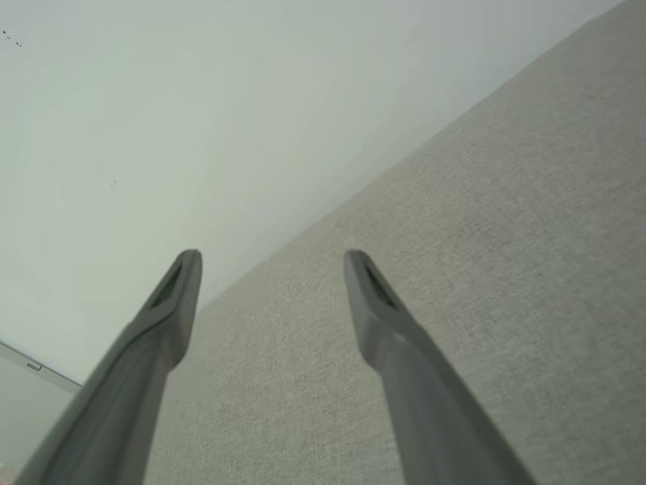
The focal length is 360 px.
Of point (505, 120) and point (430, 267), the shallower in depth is point (430, 267).
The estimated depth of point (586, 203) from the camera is 9.6 inches.
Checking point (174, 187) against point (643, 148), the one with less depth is point (643, 148).
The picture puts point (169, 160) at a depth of 24.1 inches.
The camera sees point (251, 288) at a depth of 19.1 inches.
